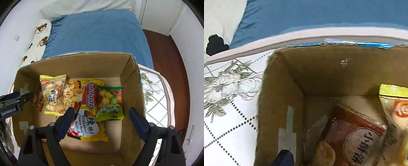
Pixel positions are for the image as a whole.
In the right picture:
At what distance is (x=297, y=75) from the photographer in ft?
0.505

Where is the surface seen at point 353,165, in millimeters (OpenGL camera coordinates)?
(47, -86, -163)

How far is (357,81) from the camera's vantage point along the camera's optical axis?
0.510ft

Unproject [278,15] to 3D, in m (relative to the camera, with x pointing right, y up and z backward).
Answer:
(-0.130, 0.287, -0.712)

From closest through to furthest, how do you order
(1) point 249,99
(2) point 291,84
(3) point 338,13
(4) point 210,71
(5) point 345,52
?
1. (5) point 345,52
2. (2) point 291,84
3. (1) point 249,99
4. (4) point 210,71
5. (3) point 338,13

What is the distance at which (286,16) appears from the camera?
27.48 inches

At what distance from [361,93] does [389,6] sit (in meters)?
0.576

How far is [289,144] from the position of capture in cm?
15.2

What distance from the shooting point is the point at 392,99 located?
142mm

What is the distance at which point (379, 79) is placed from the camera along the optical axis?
0.483 ft

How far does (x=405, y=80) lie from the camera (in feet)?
0.466

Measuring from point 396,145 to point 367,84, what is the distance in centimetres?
7.0

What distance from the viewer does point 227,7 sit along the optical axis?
772 mm

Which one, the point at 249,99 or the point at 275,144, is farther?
the point at 249,99

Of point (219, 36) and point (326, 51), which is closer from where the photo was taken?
point (326, 51)

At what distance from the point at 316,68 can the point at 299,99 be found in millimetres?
56

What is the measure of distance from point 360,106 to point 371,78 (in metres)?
0.055
